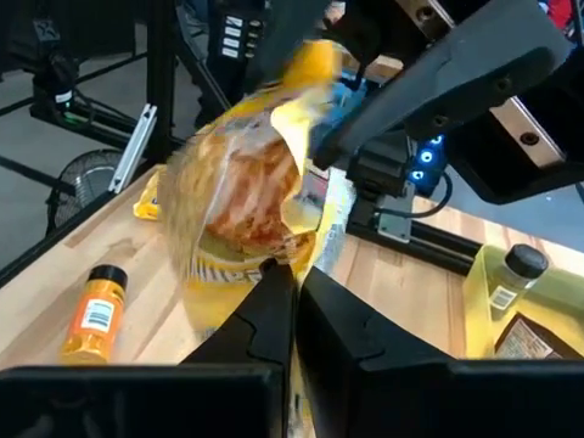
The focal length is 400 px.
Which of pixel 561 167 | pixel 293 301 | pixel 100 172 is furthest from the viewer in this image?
pixel 100 172

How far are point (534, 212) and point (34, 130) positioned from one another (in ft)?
10.069

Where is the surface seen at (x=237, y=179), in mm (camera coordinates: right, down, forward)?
(-15, -11, 105)

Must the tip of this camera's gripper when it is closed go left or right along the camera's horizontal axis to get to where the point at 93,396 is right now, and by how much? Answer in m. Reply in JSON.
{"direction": "left", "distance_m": 0.020}

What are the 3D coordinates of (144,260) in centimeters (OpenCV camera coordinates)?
(-19.4, 5.5, 51.0)

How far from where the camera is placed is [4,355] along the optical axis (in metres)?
0.374

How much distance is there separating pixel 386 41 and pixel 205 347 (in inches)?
5.85

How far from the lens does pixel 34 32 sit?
618mm

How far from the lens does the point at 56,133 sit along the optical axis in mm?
2172

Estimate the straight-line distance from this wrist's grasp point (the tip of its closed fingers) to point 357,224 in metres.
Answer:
0.540

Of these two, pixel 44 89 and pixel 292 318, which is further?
pixel 44 89

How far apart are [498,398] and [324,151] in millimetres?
73

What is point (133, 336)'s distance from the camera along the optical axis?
42.4cm

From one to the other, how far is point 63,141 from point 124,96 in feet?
2.146

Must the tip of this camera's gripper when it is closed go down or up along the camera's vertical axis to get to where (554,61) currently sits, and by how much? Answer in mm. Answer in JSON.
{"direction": "up", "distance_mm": 65}

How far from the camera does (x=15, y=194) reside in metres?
1.717

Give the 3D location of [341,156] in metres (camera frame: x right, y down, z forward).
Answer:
(0.012, -0.016, 0.102)

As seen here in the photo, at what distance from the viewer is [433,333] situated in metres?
0.526

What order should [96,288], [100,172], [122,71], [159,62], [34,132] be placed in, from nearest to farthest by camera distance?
[96,288], [159,62], [100,172], [34,132], [122,71]

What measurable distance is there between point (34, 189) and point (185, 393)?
2.121 metres

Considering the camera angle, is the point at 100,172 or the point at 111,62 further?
the point at 111,62

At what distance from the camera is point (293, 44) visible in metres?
0.104

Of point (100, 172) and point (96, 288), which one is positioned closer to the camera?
point (96, 288)

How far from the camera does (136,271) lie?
492 millimetres

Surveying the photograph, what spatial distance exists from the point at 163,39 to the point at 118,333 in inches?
15.82

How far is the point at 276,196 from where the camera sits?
10.1 centimetres

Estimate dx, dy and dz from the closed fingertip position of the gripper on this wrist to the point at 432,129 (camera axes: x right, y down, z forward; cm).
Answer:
(5.1, -5.2, 4.6)
